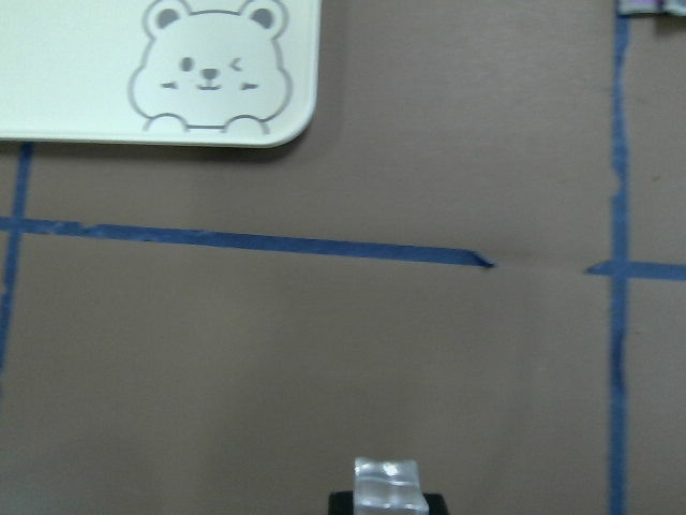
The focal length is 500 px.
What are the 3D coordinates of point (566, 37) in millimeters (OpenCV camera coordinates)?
(144, -141, 320)

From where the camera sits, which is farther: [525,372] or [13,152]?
[13,152]

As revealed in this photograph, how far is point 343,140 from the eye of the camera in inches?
12.85

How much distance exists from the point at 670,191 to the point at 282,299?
9.83 inches

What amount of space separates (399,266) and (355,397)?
86 mm

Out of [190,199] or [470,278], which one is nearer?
[470,278]

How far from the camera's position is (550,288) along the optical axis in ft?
0.996

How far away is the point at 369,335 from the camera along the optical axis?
1.020 feet

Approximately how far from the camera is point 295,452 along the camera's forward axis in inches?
12.10

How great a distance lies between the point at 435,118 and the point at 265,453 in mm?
239

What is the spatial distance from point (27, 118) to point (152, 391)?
0.211 metres

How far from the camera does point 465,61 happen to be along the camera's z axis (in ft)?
1.064

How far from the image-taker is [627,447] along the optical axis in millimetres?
289

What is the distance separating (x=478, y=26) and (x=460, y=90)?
0.046 metres

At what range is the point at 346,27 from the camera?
1.099 feet

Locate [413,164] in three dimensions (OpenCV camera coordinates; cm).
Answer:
(4.5, -5.9, 32.0)

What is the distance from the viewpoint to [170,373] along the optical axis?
1.050ft

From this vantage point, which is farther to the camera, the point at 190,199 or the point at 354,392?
the point at 190,199

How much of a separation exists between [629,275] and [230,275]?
0.248m

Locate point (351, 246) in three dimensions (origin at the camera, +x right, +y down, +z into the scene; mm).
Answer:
(4, -6, 318)

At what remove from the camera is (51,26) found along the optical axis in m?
0.356
